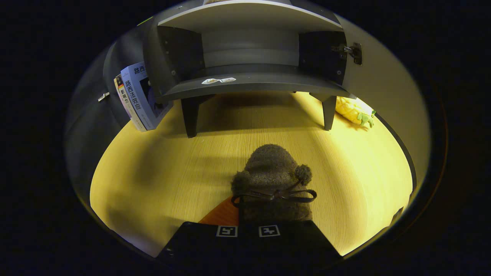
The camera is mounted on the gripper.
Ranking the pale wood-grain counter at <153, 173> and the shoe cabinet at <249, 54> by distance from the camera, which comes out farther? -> the shoe cabinet
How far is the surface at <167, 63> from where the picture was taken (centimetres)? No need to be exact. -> approx. 16 cm
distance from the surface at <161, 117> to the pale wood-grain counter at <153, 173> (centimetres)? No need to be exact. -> approx. 25 cm
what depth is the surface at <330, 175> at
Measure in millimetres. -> approx. 186 mm
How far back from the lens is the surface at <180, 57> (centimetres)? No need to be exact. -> approx. 20 cm
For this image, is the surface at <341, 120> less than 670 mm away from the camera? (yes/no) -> yes
